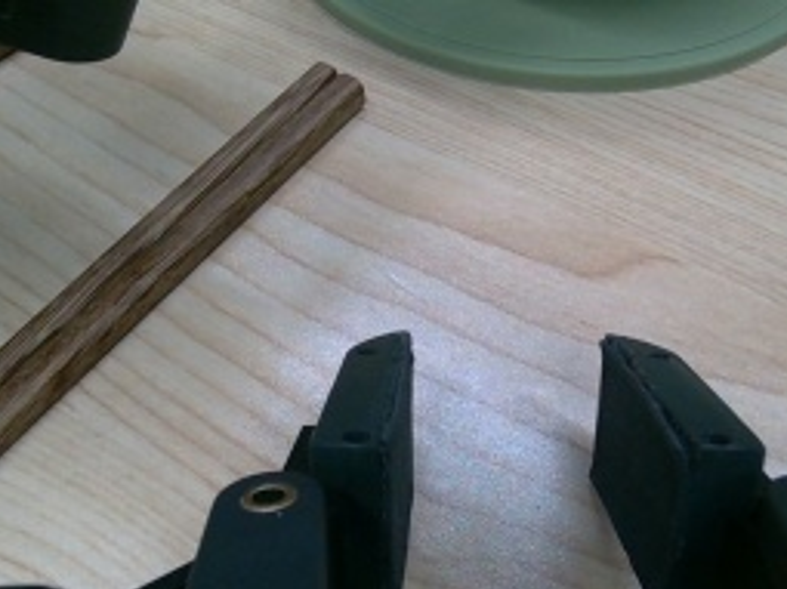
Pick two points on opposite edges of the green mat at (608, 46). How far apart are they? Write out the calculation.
True span ≈ 10.2 cm
Endpoints: (381, 46), (785, 46)
Span in the image = 785 − 381 = 404 px
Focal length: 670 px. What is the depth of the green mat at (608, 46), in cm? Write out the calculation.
Distance = focal length × true span ÷ span in the image = 670 × 10.2 ÷ 404 = 16.9 cm
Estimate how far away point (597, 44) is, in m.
0.163
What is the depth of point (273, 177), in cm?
14.0
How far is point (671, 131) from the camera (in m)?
0.153
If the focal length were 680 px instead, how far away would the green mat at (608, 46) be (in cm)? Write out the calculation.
Distance = focal length × true span ÷ span in the image = 680 × 10.2 ÷ 404 = 17.2 cm
